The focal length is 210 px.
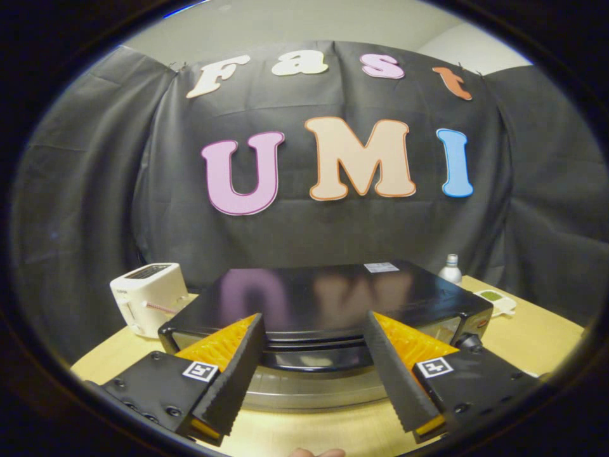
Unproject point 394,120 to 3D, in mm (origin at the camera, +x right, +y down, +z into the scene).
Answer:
(297, -426, 570)

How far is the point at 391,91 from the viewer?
55.6cm

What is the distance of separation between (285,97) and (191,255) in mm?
721

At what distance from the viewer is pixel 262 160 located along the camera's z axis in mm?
609

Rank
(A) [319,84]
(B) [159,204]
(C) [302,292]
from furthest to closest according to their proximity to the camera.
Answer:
(B) [159,204]
(A) [319,84]
(C) [302,292]

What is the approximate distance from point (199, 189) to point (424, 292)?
71.1 centimetres

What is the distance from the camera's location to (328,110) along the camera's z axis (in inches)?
22.82

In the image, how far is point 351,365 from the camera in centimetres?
11.5

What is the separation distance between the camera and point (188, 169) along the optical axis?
63.7 centimetres

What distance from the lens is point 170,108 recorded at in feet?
2.004

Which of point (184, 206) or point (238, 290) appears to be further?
point (184, 206)

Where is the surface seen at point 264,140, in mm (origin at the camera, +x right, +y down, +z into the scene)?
(-129, -320, 599)

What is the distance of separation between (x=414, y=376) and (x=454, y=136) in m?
0.873

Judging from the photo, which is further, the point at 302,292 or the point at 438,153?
the point at 438,153

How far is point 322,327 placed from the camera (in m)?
0.155

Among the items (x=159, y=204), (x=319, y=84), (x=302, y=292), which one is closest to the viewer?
(x=302, y=292)

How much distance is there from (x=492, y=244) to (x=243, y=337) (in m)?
1.018

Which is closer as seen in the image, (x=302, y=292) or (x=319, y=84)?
(x=302, y=292)

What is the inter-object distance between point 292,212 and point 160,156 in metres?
0.608

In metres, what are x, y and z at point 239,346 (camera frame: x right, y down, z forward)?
(-0.037, 0.073, 0.093)

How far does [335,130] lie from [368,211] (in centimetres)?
31.2

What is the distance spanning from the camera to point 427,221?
0.616 metres

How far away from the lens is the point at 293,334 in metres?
0.147
